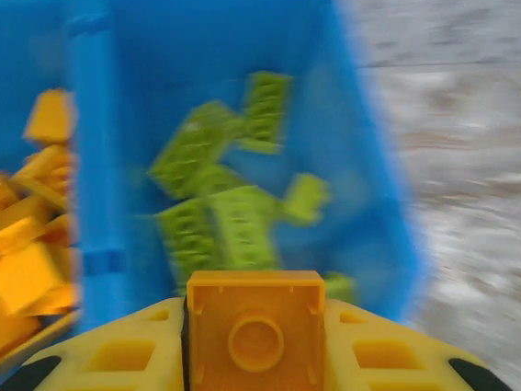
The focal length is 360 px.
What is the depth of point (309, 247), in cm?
28.0
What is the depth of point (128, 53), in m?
0.257
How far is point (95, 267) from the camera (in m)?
0.166
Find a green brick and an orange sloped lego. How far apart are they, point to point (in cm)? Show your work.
Green brick: pixel (203, 136), depth ≈ 26.5 cm
Orange sloped lego: pixel (256, 320), depth ≈ 7.7 cm
Gap in the image plane ≈ 7.3 cm
Depth gap = 26.5 − 7.7 = 18.8 cm
Total distance = √(gap in the image plane² + depth gap²) = √(7.3² + 18.8²) = 20.2 cm
